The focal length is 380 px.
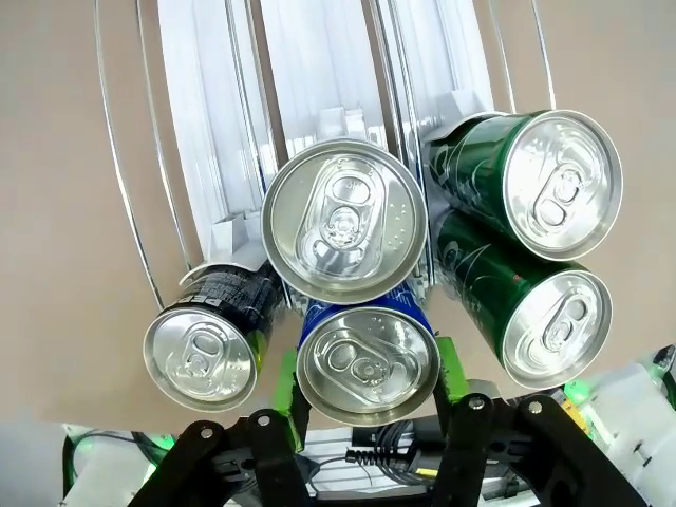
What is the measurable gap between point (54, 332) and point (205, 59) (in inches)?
11.22

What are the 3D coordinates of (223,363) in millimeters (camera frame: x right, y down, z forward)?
(-50, 38, 149)

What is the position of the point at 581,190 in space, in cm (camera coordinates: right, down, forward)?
(8.1, -2.7, 11.1)

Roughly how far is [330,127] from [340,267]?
143mm

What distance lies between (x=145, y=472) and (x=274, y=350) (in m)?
0.418

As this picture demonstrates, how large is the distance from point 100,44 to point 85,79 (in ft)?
0.098

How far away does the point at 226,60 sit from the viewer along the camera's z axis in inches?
8.53

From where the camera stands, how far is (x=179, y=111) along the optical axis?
0.743 ft

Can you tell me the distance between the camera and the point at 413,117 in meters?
0.230

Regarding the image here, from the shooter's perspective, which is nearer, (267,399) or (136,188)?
(136,188)

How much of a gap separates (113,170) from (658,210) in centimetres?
45.4

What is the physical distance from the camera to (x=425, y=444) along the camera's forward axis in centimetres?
49.0

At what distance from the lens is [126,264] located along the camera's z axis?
0.269 metres

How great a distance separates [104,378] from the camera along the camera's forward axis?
30.7 centimetres

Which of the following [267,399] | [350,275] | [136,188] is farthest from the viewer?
[267,399]

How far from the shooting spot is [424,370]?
13.3 centimetres

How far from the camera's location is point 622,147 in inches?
9.33

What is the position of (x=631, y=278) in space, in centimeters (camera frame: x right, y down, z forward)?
(25.8, 0.7, 27.6)

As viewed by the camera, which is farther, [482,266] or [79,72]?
[79,72]

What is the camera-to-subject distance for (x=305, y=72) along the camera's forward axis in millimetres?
221

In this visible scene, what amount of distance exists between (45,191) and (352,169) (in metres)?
0.290

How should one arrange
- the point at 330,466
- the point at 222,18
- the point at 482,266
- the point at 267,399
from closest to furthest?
the point at 482,266 → the point at 222,18 → the point at 267,399 → the point at 330,466

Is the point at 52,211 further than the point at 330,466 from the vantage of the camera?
No
